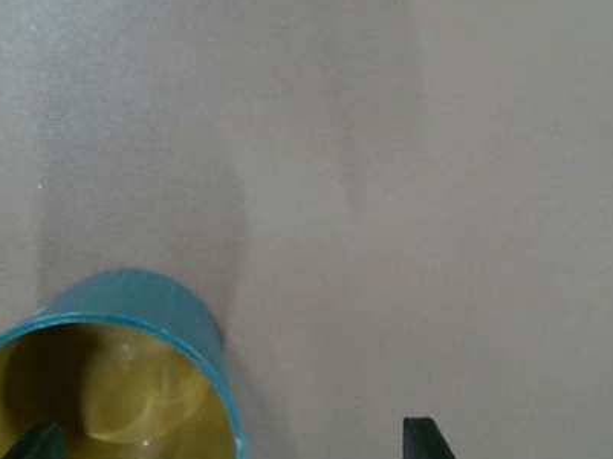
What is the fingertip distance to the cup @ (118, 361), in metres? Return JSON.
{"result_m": 0.087}

